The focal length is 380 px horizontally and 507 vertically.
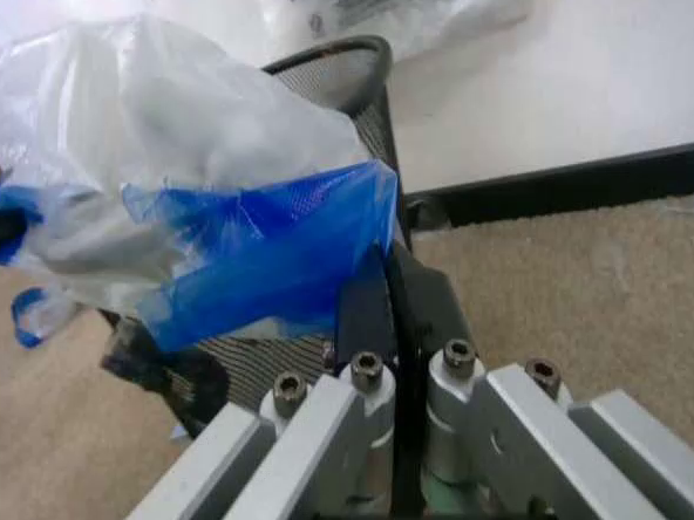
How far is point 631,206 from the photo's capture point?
45.8 centimetres

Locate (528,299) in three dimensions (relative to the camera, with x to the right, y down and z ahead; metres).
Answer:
(0.203, 0.033, 0.429)

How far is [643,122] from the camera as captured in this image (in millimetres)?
430

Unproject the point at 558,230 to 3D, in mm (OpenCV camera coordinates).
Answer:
(265, -28, 478)

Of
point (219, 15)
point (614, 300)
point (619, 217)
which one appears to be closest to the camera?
point (614, 300)

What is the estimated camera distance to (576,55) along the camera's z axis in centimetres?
42.2

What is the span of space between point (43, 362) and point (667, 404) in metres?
0.971

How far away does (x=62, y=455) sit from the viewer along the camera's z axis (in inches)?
21.14

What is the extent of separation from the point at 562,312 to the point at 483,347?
0.086m

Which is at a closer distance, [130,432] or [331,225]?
[331,225]

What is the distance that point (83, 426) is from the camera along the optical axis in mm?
565

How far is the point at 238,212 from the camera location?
0.377ft

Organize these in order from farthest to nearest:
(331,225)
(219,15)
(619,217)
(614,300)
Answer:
(219,15)
(619,217)
(614,300)
(331,225)

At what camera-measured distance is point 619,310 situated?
1.235 feet

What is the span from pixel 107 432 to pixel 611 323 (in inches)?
25.25

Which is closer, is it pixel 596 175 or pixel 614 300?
pixel 614 300

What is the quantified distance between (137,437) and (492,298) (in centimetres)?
48.3

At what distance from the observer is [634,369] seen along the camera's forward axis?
33.5cm

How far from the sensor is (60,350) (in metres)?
0.751

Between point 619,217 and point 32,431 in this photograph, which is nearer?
point 619,217

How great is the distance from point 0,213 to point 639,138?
0.610 metres

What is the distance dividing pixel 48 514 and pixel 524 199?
68.3cm

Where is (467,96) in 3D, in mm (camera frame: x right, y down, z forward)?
(149, -153, 476)
